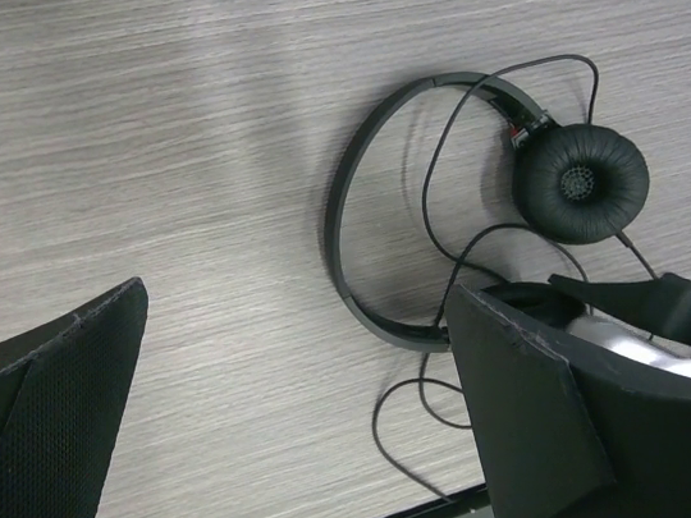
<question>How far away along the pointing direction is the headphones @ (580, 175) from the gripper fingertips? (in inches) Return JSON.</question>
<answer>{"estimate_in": 4.9}</answer>
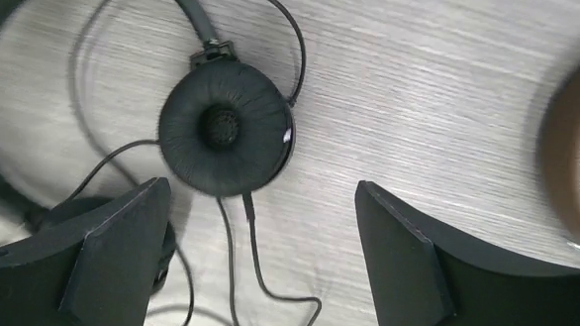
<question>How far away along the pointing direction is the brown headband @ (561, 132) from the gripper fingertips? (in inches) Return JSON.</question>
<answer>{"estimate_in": 2.4}</answer>
